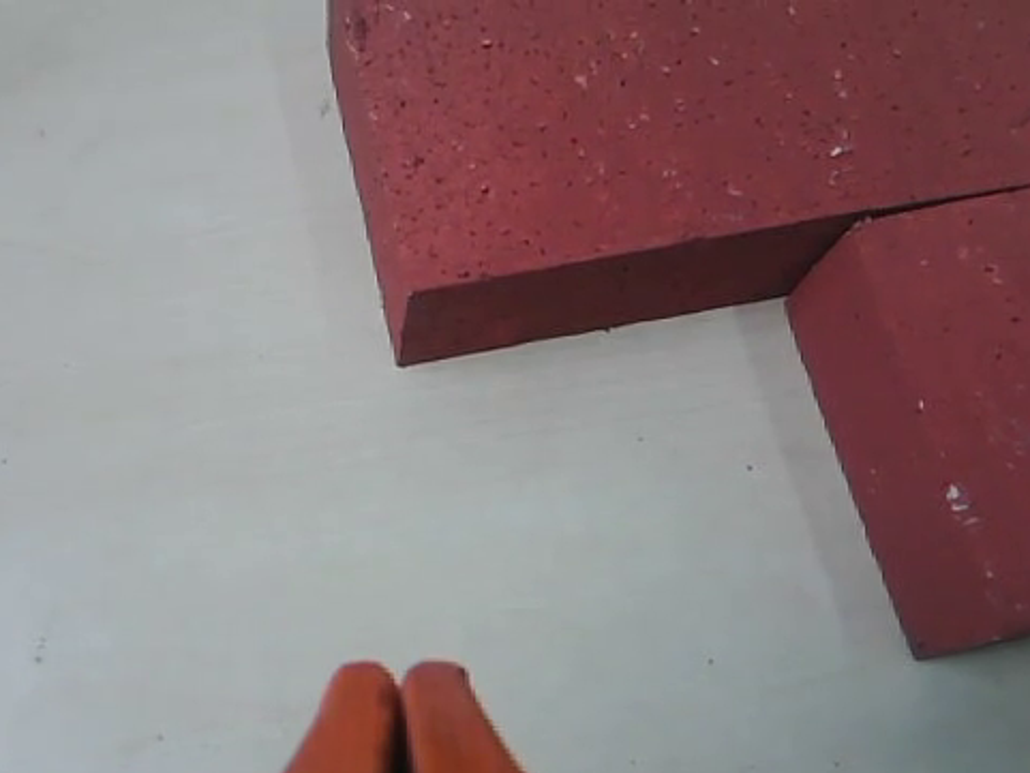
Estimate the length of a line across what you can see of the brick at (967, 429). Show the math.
Actual size: about 12.2 cm
Edges: (924, 211), (1009, 637)
Apparent size = sqrt((1009 - 924)^2 + (637 - 211)^2) = 434 px
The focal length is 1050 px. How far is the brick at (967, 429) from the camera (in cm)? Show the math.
Distance from the camera = focal length * actual size / apparent size = 1050 * 12.2 / 434 = 29.5 cm
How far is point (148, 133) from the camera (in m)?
0.359
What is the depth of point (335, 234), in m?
0.350
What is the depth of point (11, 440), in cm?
32.1
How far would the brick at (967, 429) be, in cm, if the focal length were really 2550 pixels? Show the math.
Distance from the camera = focal length * actual size / apparent size = 2550 * 12.2 / 434 = 71.7 cm
